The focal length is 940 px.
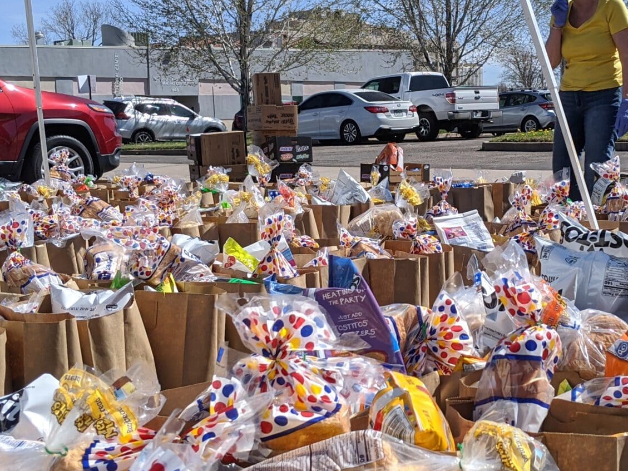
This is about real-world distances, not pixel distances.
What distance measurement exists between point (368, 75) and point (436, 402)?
51.4 m

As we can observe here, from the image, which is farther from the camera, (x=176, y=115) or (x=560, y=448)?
(x=176, y=115)

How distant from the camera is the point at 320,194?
478 centimetres

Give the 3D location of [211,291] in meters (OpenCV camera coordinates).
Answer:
(-0.26, 0.15, 2.54)

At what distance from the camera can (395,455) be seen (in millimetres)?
1414

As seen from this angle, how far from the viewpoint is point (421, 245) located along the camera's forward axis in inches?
129

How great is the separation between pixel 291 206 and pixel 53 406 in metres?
2.47

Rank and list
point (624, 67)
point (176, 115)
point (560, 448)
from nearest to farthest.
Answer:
point (560, 448) → point (624, 67) → point (176, 115)

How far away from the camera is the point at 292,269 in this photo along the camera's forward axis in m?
2.72

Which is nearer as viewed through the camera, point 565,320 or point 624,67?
point 565,320

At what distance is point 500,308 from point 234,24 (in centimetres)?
2418

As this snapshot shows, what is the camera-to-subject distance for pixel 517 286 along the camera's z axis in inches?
81.0

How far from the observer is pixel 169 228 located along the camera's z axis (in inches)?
152

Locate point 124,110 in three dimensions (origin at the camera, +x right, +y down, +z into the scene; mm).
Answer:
(-5546, -3735, 28647)

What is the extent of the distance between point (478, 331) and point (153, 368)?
822 mm

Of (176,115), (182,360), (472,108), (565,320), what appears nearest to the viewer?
(565,320)

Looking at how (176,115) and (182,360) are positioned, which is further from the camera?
(176,115)

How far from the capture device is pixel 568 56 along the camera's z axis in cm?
513

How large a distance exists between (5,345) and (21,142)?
789 cm

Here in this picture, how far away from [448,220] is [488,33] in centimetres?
2745

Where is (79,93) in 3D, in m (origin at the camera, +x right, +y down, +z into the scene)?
(-10.45, -6.44, 43.63)

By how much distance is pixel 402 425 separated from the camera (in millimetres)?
1498

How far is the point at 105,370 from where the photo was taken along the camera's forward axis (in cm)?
222
